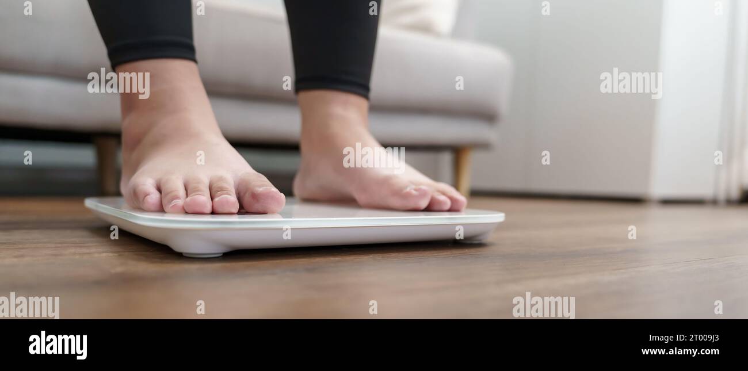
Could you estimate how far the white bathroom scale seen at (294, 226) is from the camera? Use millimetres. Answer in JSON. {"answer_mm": 623}
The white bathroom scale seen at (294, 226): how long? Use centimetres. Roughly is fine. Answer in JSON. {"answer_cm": 31}
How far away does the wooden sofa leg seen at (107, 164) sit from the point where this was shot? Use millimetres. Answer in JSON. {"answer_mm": 1338}
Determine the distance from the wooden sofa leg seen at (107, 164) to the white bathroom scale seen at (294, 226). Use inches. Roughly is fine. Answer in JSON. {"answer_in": 32}
